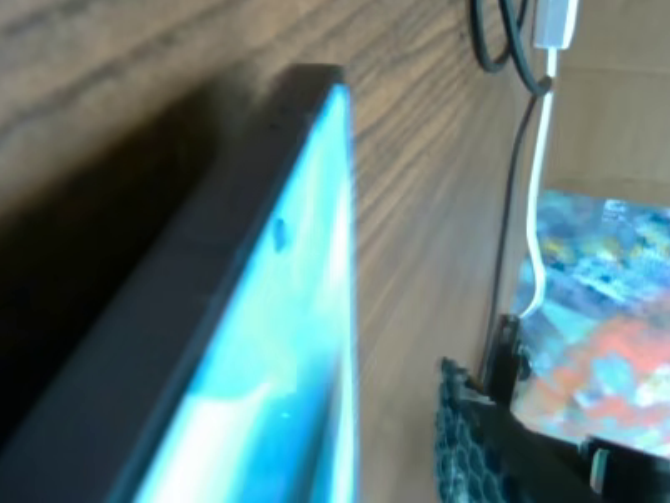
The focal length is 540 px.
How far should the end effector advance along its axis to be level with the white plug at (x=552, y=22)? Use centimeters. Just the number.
36.2
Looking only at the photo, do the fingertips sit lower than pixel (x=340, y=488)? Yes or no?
no
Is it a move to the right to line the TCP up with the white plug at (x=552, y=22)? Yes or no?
yes
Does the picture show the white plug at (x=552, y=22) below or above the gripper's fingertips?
above
